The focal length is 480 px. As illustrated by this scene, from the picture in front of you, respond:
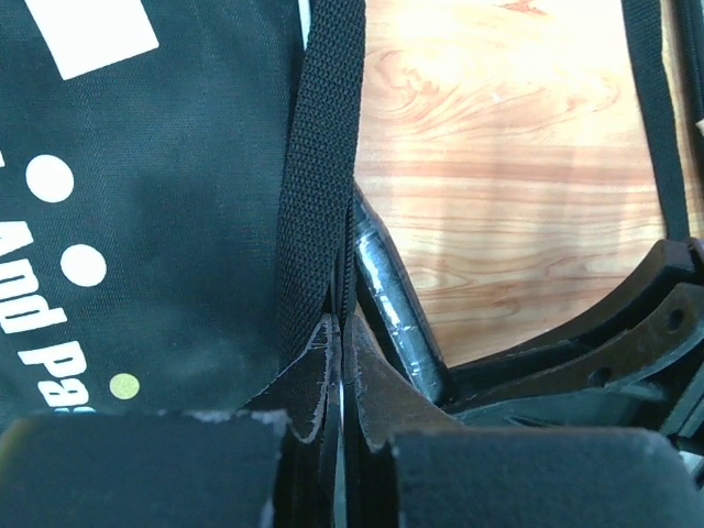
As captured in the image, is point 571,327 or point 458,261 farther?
point 458,261

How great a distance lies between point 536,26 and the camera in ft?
0.725

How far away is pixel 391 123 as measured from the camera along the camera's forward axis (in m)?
0.209

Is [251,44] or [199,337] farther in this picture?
[199,337]

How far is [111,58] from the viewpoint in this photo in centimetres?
16.8

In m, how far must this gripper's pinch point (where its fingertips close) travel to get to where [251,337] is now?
0.077

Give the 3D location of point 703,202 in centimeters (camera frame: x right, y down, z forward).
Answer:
(20.6, -3.6, 27.9)

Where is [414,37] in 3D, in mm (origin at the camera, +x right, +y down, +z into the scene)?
(26, -97, 204)

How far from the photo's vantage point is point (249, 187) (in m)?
0.200

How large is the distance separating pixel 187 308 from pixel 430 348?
0.103 metres

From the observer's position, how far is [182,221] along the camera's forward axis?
0.632ft

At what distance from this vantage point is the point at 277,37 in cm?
18.8

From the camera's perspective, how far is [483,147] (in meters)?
0.226

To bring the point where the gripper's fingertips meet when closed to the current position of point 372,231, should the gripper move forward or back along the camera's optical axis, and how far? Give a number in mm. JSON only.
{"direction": "forward", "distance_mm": 23}

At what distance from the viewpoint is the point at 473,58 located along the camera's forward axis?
8.45 inches

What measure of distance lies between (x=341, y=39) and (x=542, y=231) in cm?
14.8

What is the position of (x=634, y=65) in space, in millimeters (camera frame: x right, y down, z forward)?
(144, -101, 242)

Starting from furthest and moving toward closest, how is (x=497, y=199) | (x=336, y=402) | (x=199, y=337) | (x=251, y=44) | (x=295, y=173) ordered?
1. (x=497, y=199)
2. (x=199, y=337)
3. (x=251, y=44)
4. (x=295, y=173)
5. (x=336, y=402)

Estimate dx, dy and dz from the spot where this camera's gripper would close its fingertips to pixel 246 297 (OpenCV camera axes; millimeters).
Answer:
(-43, -4, 59)

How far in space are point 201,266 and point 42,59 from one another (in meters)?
0.092

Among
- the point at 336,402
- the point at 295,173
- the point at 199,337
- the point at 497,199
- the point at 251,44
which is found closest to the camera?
the point at 336,402

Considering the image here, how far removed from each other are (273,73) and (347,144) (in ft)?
0.200

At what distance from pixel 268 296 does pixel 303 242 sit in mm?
61

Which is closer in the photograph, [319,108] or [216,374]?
[319,108]

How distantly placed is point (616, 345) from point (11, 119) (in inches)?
8.96

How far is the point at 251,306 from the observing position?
0.687 feet

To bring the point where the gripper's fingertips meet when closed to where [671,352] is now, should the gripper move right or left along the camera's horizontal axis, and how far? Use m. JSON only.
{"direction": "right", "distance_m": 0.102}
